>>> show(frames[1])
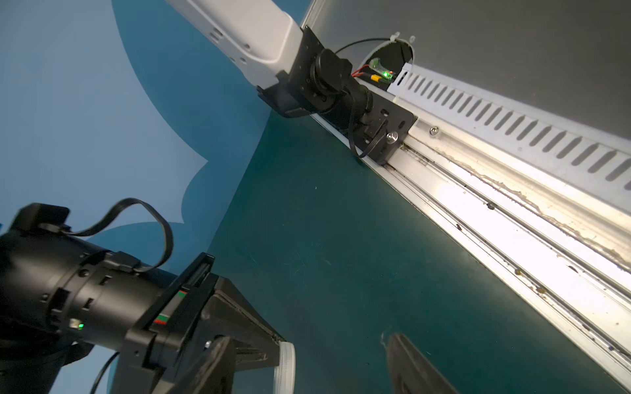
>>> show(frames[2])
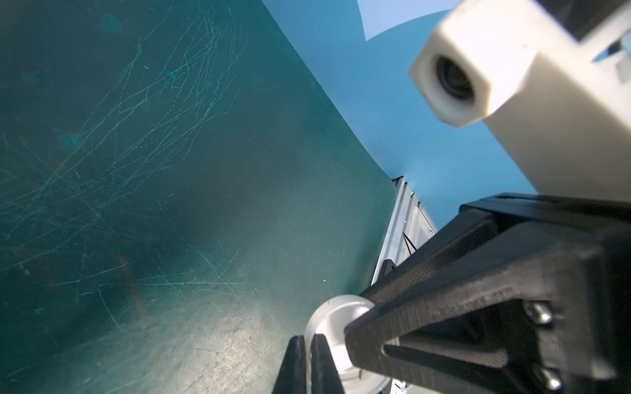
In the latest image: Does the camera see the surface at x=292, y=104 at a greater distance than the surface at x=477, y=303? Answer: Yes
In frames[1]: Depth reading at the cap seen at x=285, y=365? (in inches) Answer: I'd estimate 6.3 inches.
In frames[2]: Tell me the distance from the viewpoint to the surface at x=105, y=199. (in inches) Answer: Somewhere near 6.4 inches.
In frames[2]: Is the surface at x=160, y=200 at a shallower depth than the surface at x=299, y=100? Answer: Yes
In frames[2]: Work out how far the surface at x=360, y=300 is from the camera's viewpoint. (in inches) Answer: About 4.0 inches.
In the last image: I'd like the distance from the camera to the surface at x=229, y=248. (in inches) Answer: I'd estimate 8.3 inches.
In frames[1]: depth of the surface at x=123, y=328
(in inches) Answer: 5.2 inches or so.
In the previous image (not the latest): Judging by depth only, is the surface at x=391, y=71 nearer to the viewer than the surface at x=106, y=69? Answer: Yes
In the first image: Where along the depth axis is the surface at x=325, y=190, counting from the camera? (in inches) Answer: About 15.0 inches.
